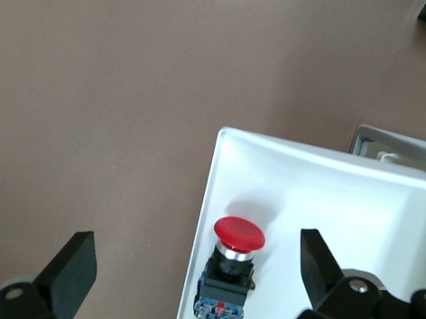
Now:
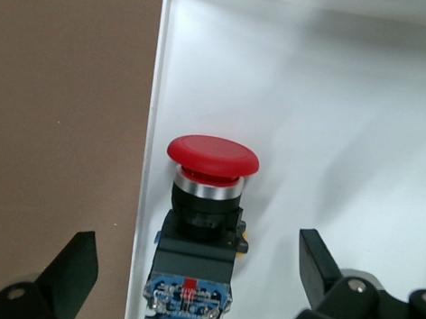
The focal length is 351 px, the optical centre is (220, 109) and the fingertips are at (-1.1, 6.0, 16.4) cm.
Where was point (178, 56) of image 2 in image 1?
[222, 169]
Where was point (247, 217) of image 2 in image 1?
[255, 267]
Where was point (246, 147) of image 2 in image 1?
[257, 224]
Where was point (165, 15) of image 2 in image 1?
[217, 147]
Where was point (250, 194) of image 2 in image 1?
[257, 252]
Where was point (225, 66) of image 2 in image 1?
[249, 177]
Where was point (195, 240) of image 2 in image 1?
[226, 280]
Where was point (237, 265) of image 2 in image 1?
[248, 296]
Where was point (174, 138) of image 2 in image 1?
[217, 219]
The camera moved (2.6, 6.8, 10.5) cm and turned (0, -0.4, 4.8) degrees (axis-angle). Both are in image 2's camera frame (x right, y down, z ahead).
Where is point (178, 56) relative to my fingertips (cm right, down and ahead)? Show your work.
In image 1: (222, 169)
Lens distortion: small
Without the rotation = (222, 169) rotated by (0, 0.4, -4.8) degrees = (229, 169)
Parallax in y = 169 − 56 = 113 px
Pixels from centre = 169 − 109 = 60 px
Depth = (focal length × move down − pixels from centre × move ahead) ÷ parallax = (351 × 6.8 − 60 × 10.5) ÷ 113 = (2386.8 − 630) ÷ 113 = 1756.8 ÷ 113 = 15.5 cm
Right of the camera = (x − centre x) × depth ÷ focal length = (178 − 220) × 15.5 ÷ 351 = -1.9 cm
Down from the camera = (y − centre y) × depth ÷ focal length = (56 − 109) × 15.5 ÷ 351 = -2.3 cm
From the fingertips = (right, down, depth) − fingertips = (-1.9, -2.3, 15.5) − (-1.1, 6.0, 16.4) = (-0.8, -8.3, -0.9) cm
Would the fingertips close on that exact spot? no
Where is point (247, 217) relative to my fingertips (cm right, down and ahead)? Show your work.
In image 1: (255, 267)
Lens distortion: small
Without the rotation = (255, 267) rotated by (0, 0.4, -4.8) degrees = (271, 264)
Parallax in y = 264 − 217 = 47 px
Pixels from centre = 264 − 109 = 155 px
Depth = (focal length × move down − pixels from centre × move ahead) ÷ parallax = (351 × 6.8 − 155 × 10.5) ÷ 47 = (2386.8 − 1627.5) ÷ 47 = 759.3 ÷ 47 = 16.2 cm
Right of the camera = (x − centre x) × depth ÷ focal length = (247 − 220) × 16.2 ÷ 351 = 1.2 cm
Down from the camera = (y − centre y) × depth ÷ focal length = (217 − 109) × 16.2 ÷ 351 = 5.0 cm
From the fingertips = (right, down, depth) − fingertips = (1.2, 5.0, 16.2) − (-1.1, 6.0, 16.4) = (2.3, -1.0, -0.2) cm
Would the fingertips close on that exact spot? maybe
